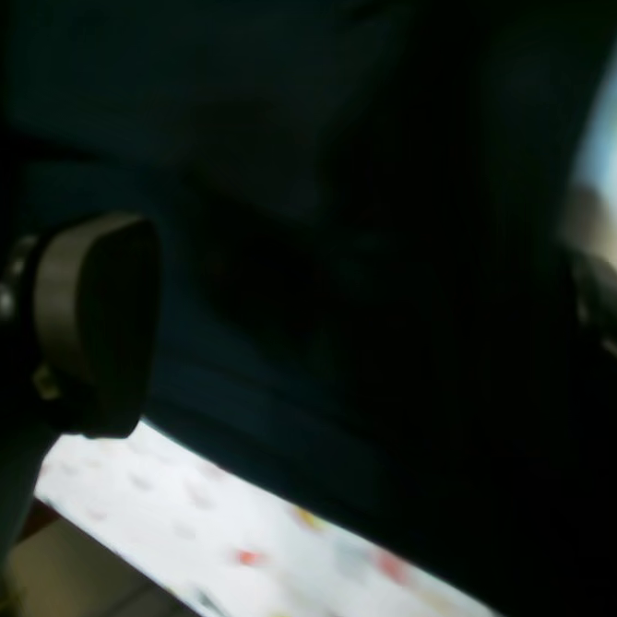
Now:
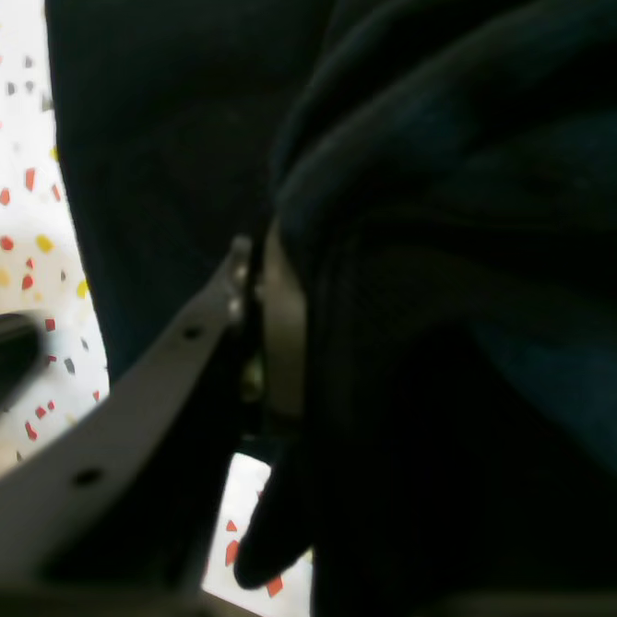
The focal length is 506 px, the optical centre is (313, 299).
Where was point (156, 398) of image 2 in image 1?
on the gripper
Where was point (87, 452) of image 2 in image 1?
on the gripper
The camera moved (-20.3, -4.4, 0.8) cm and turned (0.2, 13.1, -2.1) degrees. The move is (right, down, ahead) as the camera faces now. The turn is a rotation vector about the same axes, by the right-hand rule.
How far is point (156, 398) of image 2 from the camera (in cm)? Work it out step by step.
Match in image 1: it moves with the camera, so can't triangulate
Depth ≈ 6.8 cm
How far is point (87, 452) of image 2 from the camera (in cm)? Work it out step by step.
Match in image 1: it moves with the camera, so can't triangulate
Depth ≈ 5.8 cm
